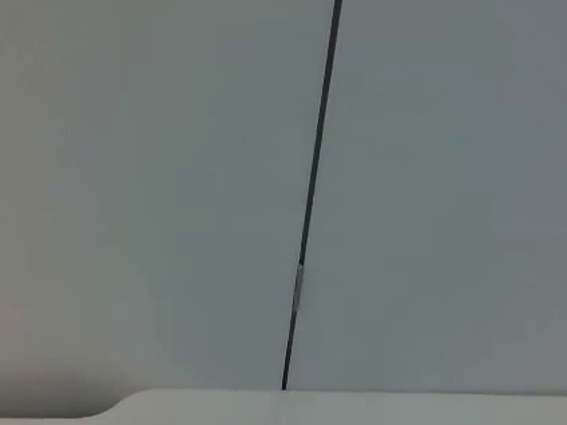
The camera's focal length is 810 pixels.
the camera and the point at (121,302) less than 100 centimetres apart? yes
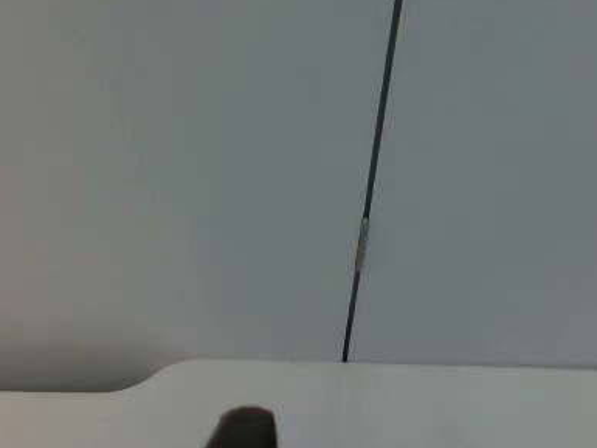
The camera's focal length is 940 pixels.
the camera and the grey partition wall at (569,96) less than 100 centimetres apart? yes
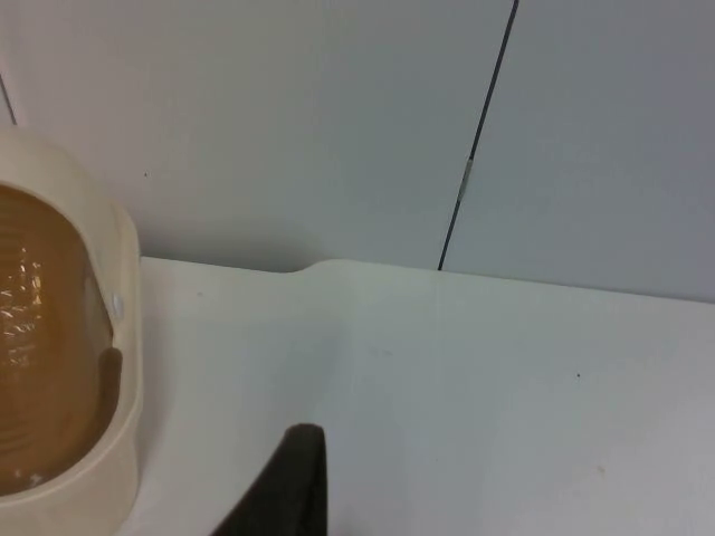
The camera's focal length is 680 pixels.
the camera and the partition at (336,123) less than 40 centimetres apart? no
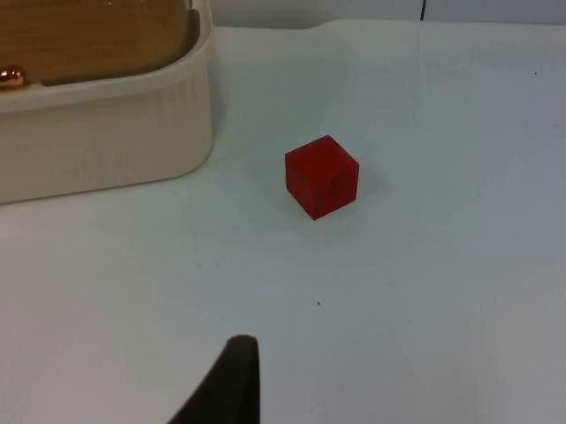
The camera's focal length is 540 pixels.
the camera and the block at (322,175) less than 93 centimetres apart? yes
